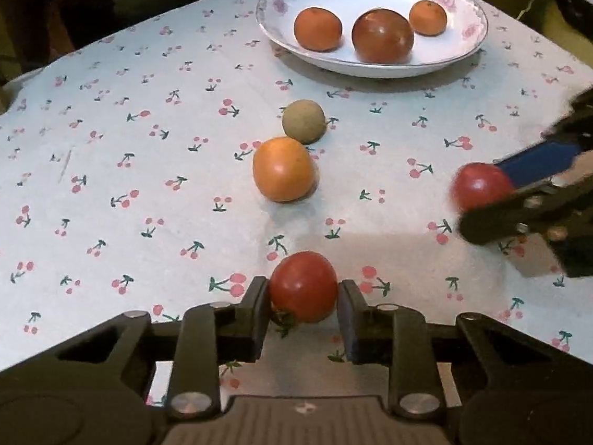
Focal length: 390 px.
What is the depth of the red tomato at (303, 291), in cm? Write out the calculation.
Actual size ≈ 2.8 cm
Endpoints: (303, 251), (303, 322)
Apparent size = 322 - 251 = 71 px
Distance = focal length × actual size / apparent size = 390 × 2.8 / 71 = 15.4 cm
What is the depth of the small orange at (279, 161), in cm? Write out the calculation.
Actual size ≈ 3.3 cm
Endpoints: (272, 139), (293, 200)
Apparent size = √((293 - 272)² + (200 - 139)²) = 65 px
Distance = focal length × actual size / apparent size = 390 × 3.3 / 65 = 19.8 cm
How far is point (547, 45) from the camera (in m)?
0.292
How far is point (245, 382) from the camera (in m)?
0.146
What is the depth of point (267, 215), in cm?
20.0
